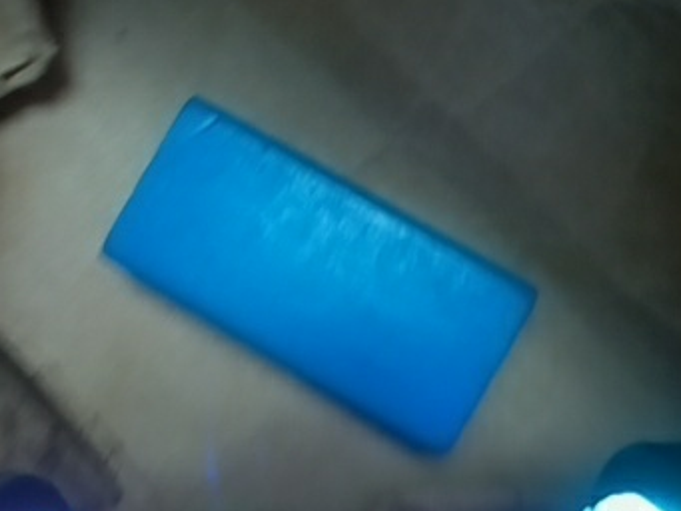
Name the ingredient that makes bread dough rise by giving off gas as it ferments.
Yeast
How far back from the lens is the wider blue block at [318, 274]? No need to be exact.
Roughly 10 cm
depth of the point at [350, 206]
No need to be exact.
Roughly 10 cm
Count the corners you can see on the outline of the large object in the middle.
It has four corners.
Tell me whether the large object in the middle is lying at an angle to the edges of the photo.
Yes, it is lying at an angle.
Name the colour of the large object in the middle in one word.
Blue
